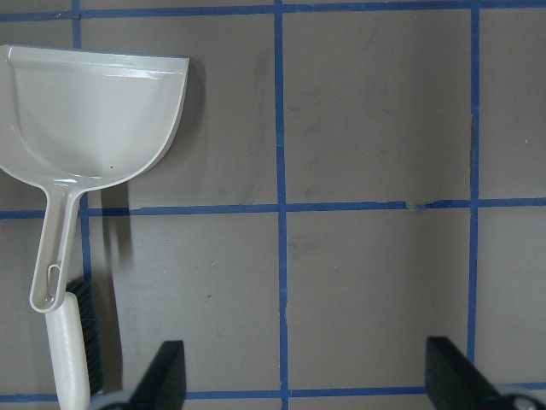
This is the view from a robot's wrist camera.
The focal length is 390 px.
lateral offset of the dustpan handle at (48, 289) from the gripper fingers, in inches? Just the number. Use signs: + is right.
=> -9.8
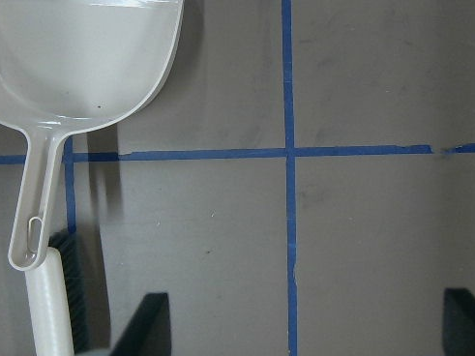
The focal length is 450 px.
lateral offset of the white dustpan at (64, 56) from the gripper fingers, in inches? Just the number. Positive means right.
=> -9.4
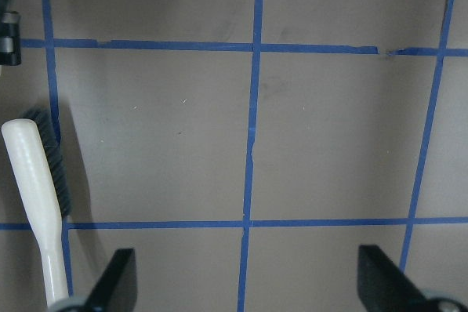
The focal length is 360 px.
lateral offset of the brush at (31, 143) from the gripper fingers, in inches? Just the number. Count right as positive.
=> -8.5
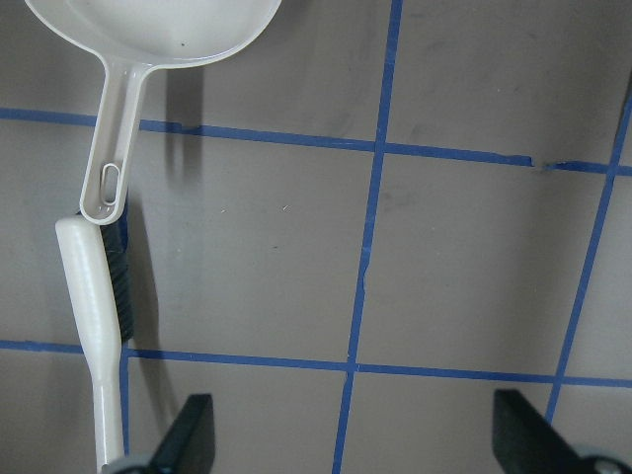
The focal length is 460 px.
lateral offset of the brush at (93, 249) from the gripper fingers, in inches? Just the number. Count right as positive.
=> -8.2
